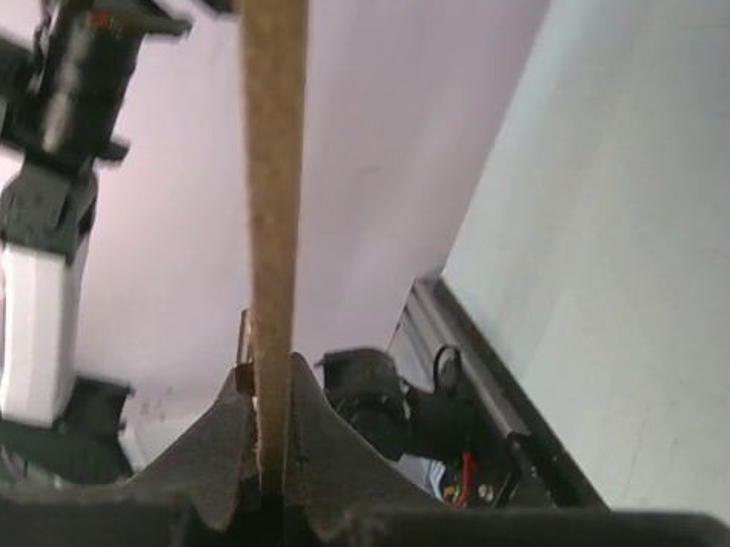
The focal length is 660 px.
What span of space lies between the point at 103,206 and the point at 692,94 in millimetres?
660

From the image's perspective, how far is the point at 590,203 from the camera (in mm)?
568

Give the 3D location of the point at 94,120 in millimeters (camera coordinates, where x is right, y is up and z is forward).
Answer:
(-195, 110, 456)

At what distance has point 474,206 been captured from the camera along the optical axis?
806 mm

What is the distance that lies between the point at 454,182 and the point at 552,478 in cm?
46.1

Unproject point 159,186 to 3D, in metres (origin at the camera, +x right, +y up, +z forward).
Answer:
(-0.267, 0.112, 0.832)

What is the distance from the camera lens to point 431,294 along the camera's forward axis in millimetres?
882

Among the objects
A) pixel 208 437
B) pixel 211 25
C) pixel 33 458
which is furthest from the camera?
pixel 211 25

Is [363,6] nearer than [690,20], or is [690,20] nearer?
[690,20]

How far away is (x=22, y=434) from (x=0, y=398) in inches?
1.46

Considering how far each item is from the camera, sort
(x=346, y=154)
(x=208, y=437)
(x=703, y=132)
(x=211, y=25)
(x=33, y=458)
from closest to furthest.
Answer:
(x=208, y=437) < (x=703, y=132) < (x=33, y=458) < (x=211, y=25) < (x=346, y=154)

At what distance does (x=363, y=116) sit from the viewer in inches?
33.12

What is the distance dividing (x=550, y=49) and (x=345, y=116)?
24.9 centimetres

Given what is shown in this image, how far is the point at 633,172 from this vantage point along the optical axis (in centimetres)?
52.5

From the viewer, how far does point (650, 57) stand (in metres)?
0.55

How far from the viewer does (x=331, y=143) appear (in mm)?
848

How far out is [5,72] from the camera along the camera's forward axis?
1.389ft

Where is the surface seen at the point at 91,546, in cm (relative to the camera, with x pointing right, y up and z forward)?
(-1.3, -1.3, 3.0)

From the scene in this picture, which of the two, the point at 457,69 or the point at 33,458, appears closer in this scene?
the point at 33,458

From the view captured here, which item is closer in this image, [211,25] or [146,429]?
[146,429]

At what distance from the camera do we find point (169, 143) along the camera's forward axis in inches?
32.11

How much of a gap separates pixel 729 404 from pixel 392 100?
562 millimetres

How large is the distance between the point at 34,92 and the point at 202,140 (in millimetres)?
385
